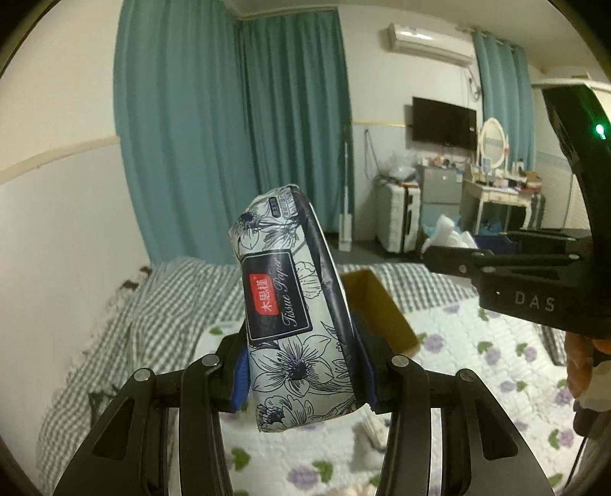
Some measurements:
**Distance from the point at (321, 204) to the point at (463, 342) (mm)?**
Just about 2030 mm.

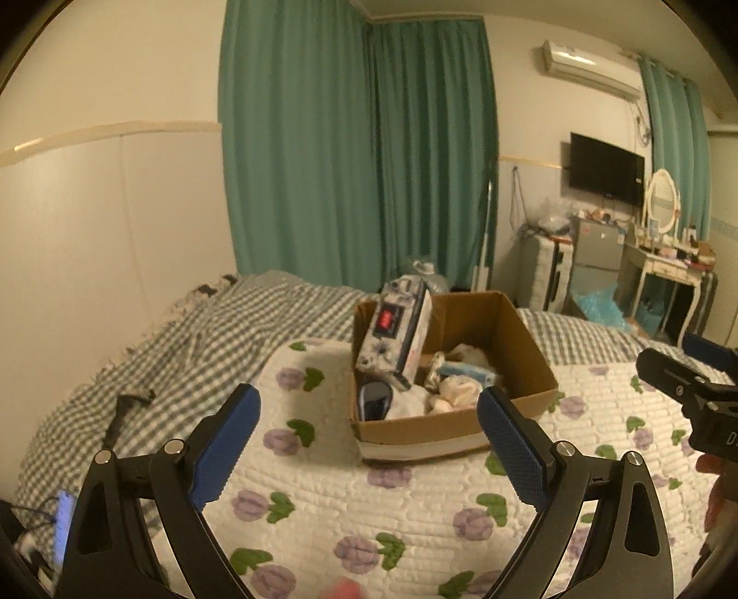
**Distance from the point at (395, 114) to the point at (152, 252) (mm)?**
Just about 2041 mm.

